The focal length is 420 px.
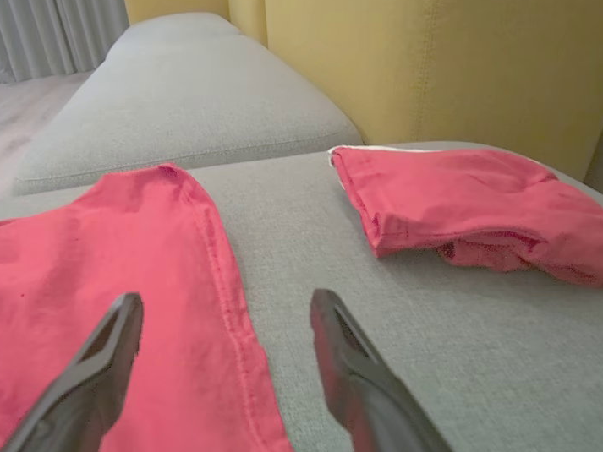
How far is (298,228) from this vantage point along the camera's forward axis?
314 millimetres

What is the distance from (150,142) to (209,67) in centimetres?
40.9

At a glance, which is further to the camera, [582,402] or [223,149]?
[223,149]

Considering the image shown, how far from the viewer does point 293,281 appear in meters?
0.26

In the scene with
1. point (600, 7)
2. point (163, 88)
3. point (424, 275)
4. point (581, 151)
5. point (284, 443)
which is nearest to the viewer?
point (284, 443)

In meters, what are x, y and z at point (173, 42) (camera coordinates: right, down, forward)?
(-0.416, -0.598, 1.369)

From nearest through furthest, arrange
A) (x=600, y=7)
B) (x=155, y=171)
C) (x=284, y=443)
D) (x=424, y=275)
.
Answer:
(x=284, y=443), (x=424, y=275), (x=155, y=171), (x=600, y=7)

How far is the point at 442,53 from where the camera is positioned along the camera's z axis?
0.57 meters

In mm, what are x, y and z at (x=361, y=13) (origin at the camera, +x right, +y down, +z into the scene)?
(86, -318, 689)

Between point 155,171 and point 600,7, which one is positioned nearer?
point 155,171

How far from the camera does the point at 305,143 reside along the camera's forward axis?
0.63 meters

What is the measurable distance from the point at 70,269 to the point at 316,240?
166 millimetres

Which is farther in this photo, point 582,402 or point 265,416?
point 582,402

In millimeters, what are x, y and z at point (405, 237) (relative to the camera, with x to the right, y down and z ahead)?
(58, 8, 256)

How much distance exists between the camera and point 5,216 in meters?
0.34

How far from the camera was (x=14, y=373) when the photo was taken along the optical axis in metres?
0.17

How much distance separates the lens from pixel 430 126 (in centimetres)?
61.2

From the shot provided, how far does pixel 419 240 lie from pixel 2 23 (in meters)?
3.96

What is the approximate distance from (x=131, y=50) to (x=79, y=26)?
2.37 m

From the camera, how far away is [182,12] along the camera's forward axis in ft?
8.28

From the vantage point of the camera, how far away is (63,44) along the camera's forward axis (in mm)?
3193

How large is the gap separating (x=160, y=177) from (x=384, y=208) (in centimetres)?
17.6

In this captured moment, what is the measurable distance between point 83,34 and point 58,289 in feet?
12.19
